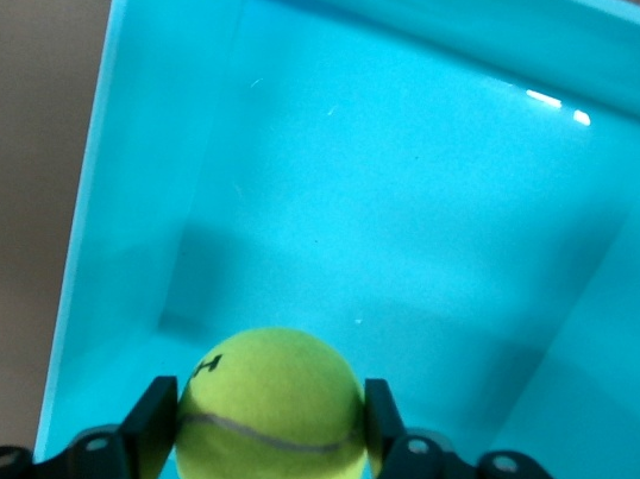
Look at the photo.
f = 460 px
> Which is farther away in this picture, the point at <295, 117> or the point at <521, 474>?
The point at <295, 117>.
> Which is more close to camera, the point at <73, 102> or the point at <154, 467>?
The point at <154, 467>.
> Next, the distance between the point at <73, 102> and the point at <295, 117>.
117 mm.
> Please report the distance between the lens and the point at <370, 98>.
227 mm.
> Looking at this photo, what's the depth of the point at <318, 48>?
220 mm.
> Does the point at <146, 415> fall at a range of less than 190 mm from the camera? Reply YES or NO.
YES.
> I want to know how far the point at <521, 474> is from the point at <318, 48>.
191 mm.
